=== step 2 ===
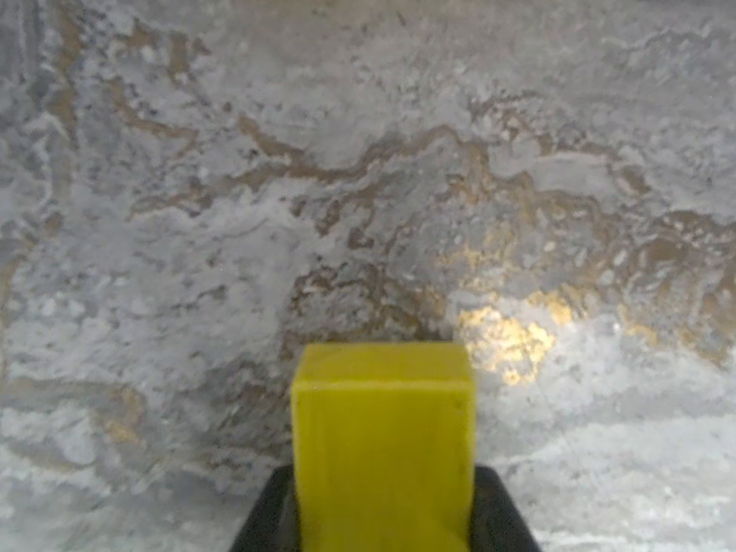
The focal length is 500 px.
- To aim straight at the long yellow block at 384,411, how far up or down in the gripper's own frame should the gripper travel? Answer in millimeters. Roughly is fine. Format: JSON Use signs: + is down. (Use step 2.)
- {"down_mm": -29}
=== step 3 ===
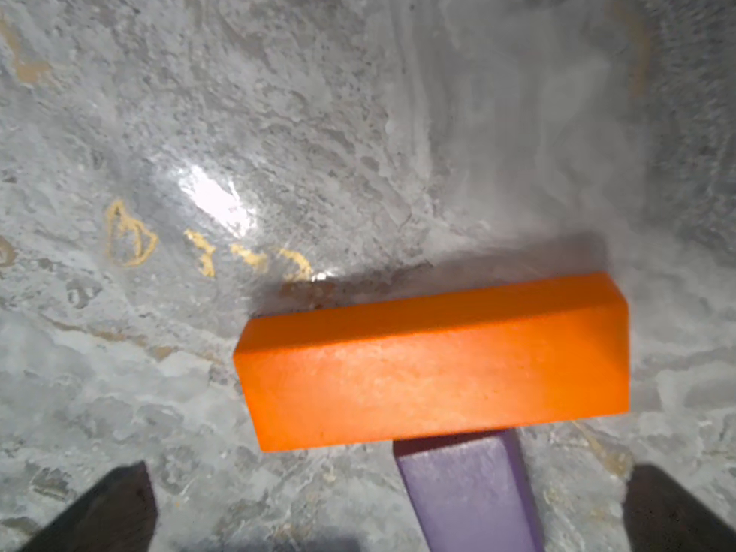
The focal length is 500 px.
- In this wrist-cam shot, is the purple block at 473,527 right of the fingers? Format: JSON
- {"answer": true}
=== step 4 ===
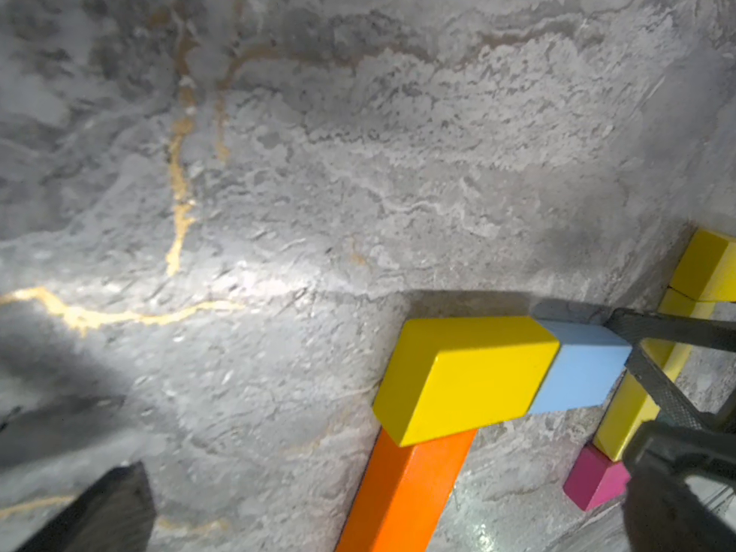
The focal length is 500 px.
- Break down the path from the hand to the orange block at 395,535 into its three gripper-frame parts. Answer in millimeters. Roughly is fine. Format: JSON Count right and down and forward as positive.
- {"right_mm": 3, "down_mm": 71, "forward_mm": 38}
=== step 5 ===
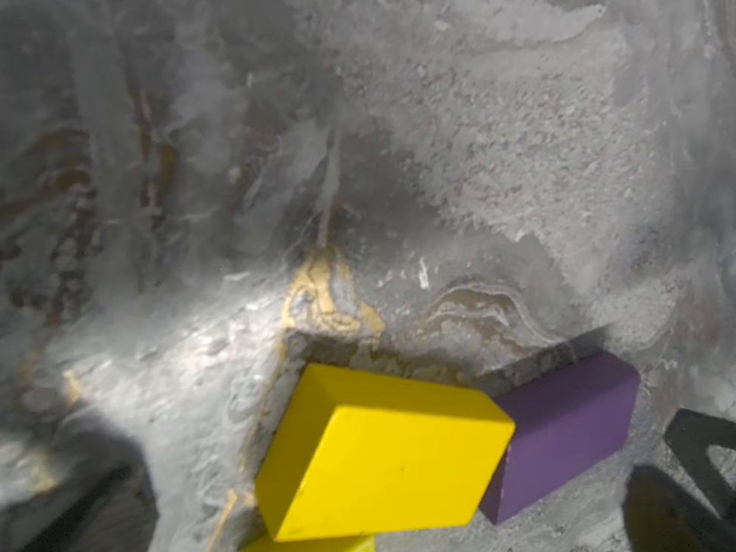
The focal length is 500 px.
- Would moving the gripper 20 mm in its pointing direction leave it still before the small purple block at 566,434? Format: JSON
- {"answer": true}
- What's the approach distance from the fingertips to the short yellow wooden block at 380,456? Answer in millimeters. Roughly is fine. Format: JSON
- {"answer_mm": 14}
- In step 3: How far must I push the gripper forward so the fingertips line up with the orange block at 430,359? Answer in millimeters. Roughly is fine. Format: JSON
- {"answer_mm": 27}
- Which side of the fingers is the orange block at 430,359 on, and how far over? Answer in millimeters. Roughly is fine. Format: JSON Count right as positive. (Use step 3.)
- {"right_mm": 10}
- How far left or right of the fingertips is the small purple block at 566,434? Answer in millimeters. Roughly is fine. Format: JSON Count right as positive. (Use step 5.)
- {"right_mm": 54}
